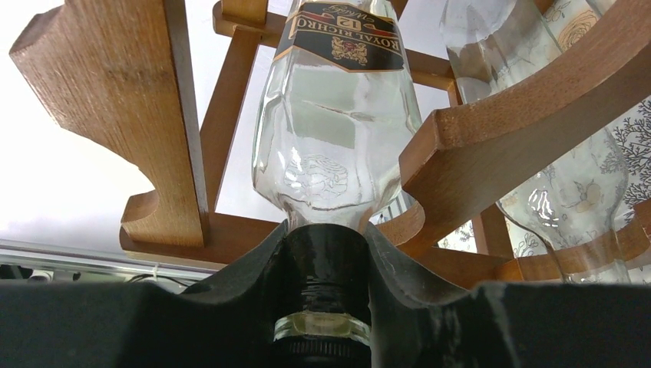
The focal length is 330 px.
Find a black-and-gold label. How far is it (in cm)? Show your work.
Position in the image: (335, 31)
Opposite edges: (284, 27), (400, 46)
Size in pixels = √((400 - 284)² + (46 - 27)²) = 118 px
True size ≈ 4.8 cm
Distance from the camera = focal length × true size / size in pixels = 330 × 4.8 / 118 = 13.4 cm
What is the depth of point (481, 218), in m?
0.237
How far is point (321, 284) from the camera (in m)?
0.096
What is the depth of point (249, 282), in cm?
7.9
